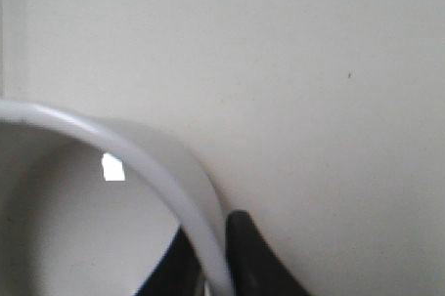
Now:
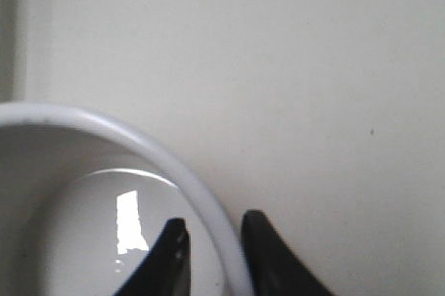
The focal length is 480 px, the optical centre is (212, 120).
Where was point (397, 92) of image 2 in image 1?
[357, 38]
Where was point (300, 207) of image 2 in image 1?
[264, 155]
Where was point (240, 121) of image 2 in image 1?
[201, 73]
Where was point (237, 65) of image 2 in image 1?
[197, 19]
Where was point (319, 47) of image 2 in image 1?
out of view
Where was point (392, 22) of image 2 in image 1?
out of view
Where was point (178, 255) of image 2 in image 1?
on the gripper
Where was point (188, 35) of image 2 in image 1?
out of view
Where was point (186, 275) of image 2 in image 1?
on the gripper
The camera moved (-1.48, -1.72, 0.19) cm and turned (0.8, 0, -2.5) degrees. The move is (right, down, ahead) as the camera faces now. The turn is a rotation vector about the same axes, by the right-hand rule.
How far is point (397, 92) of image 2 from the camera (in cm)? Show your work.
Same point in image 1: (357, 38)
Lens distortion: small
With the camera's turn undone = (357, 38) rotated by (-0.8, 0, 2.5) degrees = (360, 51)
Parallax in y = 51 - 92 = -41 px
Pixels from centre = 51 - 120 = -69 px
Depth = (focal length · move down - pixels from centre · move ahead) / parallax = (480 · (-1.72) - (-69) · 0.19) / (-41) = (-825.6 - (-13.11)) / (-41) = -812.49 / (-41) = 19.8 cm
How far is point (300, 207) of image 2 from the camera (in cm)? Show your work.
Same point in image 1: (264, 155)
Lens distortion: small
With the camera's turn undone = (264, 155) rotated by (-0.8, 0, 2.5) degrees = (262, 164)
Parallax in y = 164 - 207 = -43 px
Pixels from centre = 164 - 120 = 44 px
Depth = (focal length · move down - pixels from centre · move ahead) / parallax = (480 · (-1.72) - 44 · 0.19) / (-43) = (-825.6 - 8.36) / (-43) = -833.96 / (-43) = 19.4 cm
